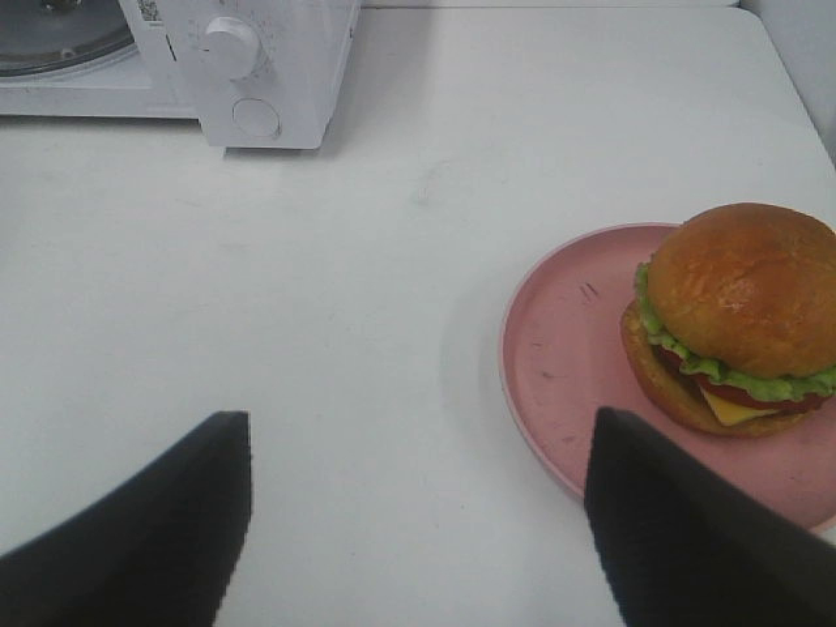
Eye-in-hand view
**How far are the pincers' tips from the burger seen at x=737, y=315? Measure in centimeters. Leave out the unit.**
21.9

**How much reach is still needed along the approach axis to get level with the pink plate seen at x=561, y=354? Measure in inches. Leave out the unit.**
9.7

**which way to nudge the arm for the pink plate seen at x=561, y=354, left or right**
right

